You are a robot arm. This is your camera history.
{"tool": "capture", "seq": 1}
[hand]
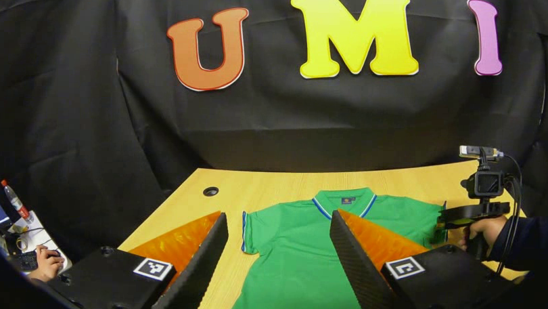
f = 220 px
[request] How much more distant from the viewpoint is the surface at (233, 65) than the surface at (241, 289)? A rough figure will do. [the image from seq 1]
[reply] 265 millimetres
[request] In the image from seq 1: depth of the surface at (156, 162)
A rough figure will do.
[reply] 852 millimetres
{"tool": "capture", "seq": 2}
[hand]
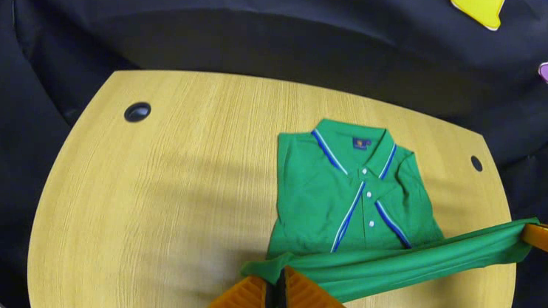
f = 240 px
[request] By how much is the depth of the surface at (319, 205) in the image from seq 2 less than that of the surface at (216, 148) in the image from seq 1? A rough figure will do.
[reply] 407 millimetres
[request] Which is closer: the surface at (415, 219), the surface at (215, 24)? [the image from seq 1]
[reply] the surface at (415, 219)
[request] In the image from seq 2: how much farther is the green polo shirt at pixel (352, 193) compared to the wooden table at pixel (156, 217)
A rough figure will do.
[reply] 67 millimetres
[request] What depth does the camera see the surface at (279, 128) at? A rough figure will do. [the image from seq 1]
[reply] 676 millimetres
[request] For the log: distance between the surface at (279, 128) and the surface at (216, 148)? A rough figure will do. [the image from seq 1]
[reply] 253 millimetres
